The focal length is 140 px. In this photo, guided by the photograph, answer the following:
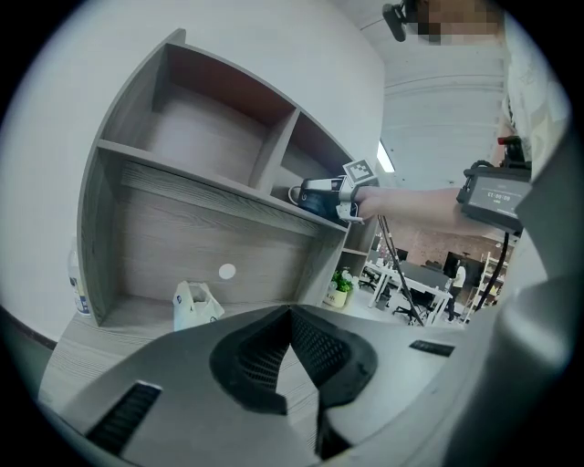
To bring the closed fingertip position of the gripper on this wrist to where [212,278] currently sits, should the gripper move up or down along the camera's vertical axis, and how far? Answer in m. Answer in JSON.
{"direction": "down", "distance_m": 0.083}

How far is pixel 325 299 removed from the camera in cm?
61.6

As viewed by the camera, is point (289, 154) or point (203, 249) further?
point (289, 154)

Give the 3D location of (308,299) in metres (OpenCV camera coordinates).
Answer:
(0.067, 0.270, 0.517)

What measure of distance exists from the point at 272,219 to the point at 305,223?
0.133 meters

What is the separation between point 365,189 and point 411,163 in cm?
318.3

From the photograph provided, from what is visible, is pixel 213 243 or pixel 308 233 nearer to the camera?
pixel 213 243

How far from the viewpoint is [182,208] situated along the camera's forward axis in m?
0.278

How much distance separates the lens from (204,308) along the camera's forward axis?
0.800 feet

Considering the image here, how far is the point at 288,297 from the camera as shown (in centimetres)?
56.9

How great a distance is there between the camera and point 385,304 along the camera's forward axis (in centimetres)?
219.0

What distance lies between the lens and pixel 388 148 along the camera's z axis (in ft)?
6.681

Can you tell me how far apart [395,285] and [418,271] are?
7.475 feet

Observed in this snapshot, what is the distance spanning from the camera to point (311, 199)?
364mm

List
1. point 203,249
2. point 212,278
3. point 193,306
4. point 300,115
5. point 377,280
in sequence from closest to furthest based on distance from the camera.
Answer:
point 193,306, point 300,115, point 203,249, point 212,278, point 377,280

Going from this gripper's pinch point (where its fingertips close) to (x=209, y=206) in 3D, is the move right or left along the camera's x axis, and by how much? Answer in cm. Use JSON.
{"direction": "left", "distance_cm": 21.3}

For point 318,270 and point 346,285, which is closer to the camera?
point 318,270

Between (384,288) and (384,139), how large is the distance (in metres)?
2.893

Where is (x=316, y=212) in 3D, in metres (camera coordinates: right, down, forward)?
(0.067, -0.054, 0.376)

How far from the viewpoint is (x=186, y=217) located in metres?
0.288

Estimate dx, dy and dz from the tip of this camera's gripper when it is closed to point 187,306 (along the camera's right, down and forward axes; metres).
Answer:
(-0.236, 0.110, 0.127)

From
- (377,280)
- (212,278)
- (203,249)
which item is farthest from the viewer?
(377,280)

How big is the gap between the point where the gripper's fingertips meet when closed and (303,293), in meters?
0.483

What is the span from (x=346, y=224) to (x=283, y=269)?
0.282 meters

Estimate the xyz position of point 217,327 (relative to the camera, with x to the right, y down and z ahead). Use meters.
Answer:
(-0.041, 0.053, 0.062)

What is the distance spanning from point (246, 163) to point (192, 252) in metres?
0.279

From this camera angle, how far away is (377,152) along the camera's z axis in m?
0.744
